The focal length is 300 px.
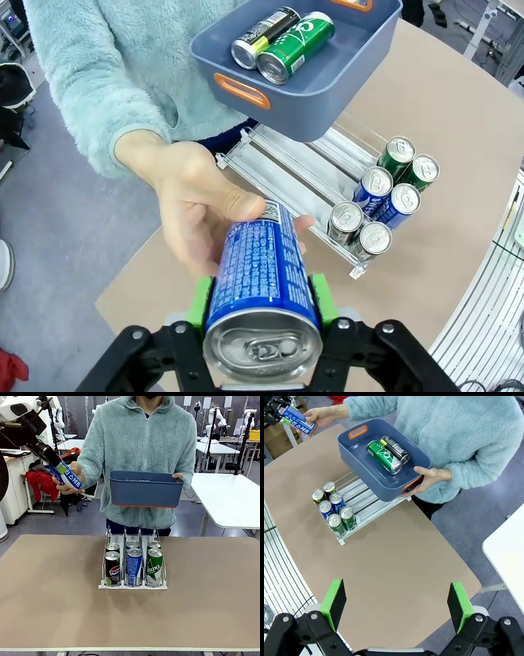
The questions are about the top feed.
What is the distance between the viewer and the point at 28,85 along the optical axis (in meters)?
1.769

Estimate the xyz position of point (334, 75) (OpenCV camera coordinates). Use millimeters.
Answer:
(99, -173, 383)

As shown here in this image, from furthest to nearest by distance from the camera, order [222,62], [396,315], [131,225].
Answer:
[131,225] > [396,315] > [222,62]

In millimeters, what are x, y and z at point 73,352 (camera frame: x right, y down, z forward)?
(-1152, 941, 1331)

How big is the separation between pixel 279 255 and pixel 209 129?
48.6 centimetres

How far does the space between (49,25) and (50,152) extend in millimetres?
2094

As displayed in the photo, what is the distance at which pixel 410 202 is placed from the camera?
1.414 ft

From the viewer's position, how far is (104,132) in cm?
28.0

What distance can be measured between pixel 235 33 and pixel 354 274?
46.6 cm

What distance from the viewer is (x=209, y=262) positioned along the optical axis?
223mm

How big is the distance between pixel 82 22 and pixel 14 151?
2.588 meters

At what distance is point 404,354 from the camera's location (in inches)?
3.12

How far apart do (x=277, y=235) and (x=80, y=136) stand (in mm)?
280

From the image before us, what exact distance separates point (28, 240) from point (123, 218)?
34.87 inches

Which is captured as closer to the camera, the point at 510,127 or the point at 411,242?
the point at 411,242

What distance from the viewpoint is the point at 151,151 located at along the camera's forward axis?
9.85 inches

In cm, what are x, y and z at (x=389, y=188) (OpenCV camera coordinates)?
(20.2, -1.6, 44.6)

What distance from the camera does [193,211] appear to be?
0.222 m

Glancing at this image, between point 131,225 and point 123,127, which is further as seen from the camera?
point 131,225

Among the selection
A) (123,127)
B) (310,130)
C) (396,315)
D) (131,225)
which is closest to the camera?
(123,127)

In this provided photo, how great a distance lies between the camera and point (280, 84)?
14.94 inches

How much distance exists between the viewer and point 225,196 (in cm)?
20.2

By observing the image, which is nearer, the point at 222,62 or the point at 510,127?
the point at 222,62
